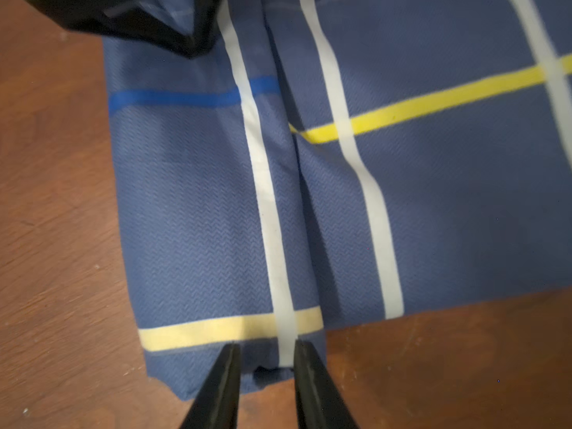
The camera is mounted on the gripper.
Along the viewing direction, how far away is the surface at column 10, row 298? No need to be exact. Tell me briefly. Answer: Estimated at 142mm.
Q: distance between the surface at column 563, row 230 and the surface at column 520, row 314? No need to be exact. Tell me briefly. Answer: Around 43mm.
The surface at column 526, row 77 nearer to the lens than the surface at column 209, row 274? Return a boolean. Answer: False
What distance separates the surface at column 563, row 230 from the camera? No need to be exact. Tell me briefly. Answer: The depth is 131mm.
What's the camera's distance to the surface at column 501, row 98? No need to be exact. Tell me briefly. Answer: Approximately 138mm.
In this picture, how far from the camera is the surface at column 570, row 174? No need to be exact. Tell me briefly. Answer: Close to 134mm.
What's the depth to the surface at column 520, row 314? No need to be exact. Tell me briefly. Answer: Close to 131mm.
Kindly provide the distance between the surface at column 570, row 174 and the surface at column 526, row 77. No need to be exact. Tell me briefly. Answer: It's about 50mm.
